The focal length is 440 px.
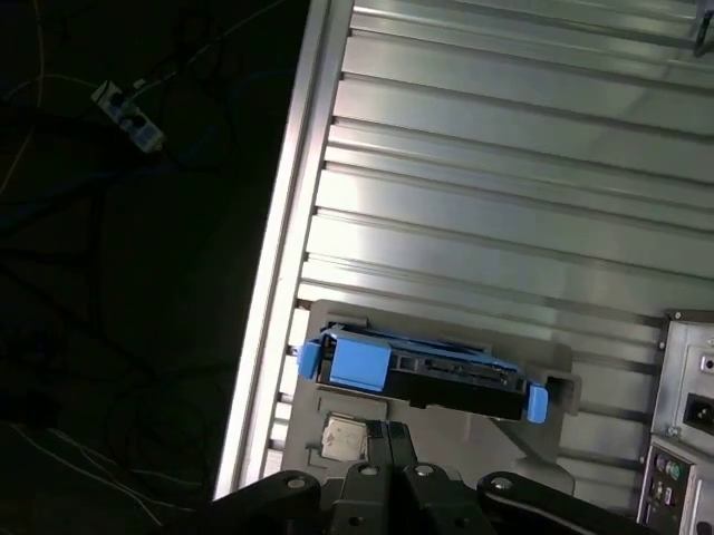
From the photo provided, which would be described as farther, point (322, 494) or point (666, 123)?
point (666, 123)

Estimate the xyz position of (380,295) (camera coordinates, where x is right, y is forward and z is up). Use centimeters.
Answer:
(2.0, 37.0, -1.9)

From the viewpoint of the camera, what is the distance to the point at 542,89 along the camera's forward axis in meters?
0.375

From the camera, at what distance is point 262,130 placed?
1242 mm

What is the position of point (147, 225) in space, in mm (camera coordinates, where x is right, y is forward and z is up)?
(-586, 1229, 134)

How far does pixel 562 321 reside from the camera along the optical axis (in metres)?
0.365

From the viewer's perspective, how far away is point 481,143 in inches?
14.72

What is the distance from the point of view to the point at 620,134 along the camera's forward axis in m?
0.371

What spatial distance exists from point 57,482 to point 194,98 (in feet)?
3.750

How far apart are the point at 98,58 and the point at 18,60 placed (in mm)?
228

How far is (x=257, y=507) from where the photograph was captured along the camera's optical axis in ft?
0.308

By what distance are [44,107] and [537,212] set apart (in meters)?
1.421

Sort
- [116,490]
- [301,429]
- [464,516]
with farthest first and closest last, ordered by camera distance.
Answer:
[116,490], [301,429], [464,516]

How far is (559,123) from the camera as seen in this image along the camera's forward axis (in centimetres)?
37.3

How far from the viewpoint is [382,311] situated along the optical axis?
1.193 feet

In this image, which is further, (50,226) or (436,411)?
(50,226)

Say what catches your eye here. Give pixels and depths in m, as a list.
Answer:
- chip [341,438]: 0.344 m
- disk [425,372]: 0.212 m
- grey holder [446,329]: 0.361 m

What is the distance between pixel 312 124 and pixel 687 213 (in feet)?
1.072
